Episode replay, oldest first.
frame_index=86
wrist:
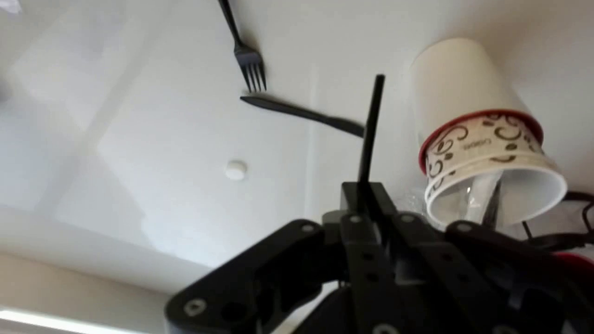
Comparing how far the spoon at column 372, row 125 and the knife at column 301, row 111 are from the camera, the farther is the knife.
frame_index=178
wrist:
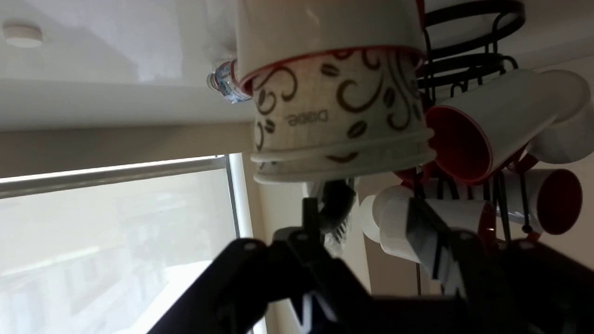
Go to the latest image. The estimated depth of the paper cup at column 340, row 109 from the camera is 12 centimeters.
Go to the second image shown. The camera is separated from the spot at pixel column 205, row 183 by 115 centimeters.
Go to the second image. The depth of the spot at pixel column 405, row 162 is 13 centimeters.
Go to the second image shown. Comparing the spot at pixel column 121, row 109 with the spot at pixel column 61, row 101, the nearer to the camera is the spot at pixel column 61, row 101.
